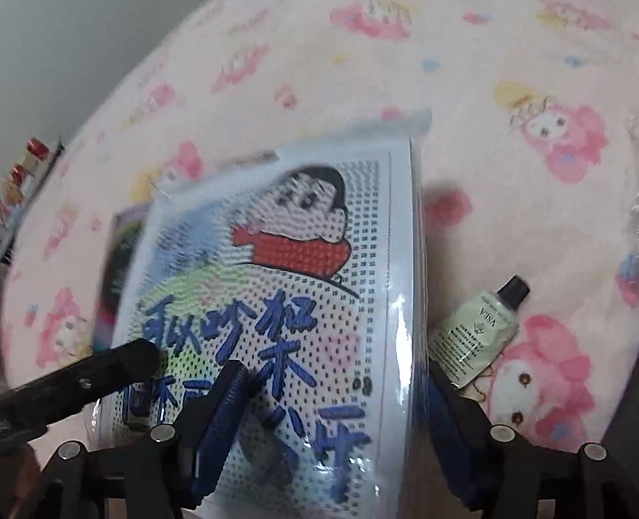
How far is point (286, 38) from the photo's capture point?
311 millimetres

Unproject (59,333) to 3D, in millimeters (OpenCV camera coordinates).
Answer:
(-250, 66, 253)

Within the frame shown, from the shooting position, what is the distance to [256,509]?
3.80 inches

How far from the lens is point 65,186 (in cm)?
41.6

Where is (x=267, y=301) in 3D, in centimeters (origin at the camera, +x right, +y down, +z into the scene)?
(-2.0, 1.6, 12.8)

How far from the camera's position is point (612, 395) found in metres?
0.116

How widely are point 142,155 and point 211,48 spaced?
208mm

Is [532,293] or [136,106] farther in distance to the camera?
[136,106]

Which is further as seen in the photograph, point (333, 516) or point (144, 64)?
point (144, 64)

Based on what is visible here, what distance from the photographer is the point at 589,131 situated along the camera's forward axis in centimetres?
17.5

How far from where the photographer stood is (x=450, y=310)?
0.171 meters

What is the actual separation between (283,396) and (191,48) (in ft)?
1.835

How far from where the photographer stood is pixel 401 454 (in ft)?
0.292

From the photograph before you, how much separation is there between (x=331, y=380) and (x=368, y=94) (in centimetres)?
22.7

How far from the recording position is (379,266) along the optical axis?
0.117 metres

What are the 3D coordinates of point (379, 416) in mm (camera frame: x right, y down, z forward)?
(18, 48, 96)

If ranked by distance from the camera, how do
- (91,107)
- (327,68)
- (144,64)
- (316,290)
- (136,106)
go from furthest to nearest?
1. (91,107)
2. (144,64)
3. (136,106)
4. (327,68)
5. (316,290)

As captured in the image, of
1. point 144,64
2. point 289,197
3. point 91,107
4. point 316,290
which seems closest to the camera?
point 316,290

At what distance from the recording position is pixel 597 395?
0.121 m

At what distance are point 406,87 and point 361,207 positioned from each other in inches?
6.66

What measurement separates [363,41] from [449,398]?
1.003 ft

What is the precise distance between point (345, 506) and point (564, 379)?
127mm

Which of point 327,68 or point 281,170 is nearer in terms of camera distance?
point 281,170
